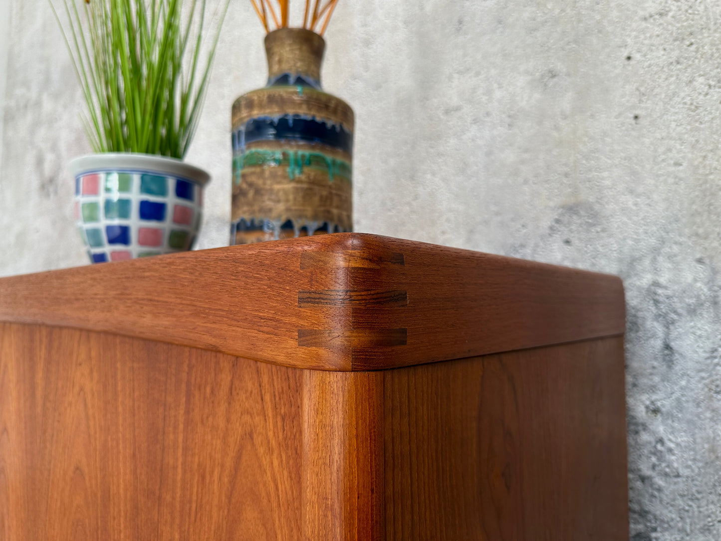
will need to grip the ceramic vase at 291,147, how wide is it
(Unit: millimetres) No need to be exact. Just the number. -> 107
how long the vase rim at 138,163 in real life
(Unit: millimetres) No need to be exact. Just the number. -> 135
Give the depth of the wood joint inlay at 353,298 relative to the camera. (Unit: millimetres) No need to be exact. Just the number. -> 434
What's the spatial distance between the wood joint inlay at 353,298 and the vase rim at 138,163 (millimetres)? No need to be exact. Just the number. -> 395
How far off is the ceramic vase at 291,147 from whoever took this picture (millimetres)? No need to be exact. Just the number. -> 681
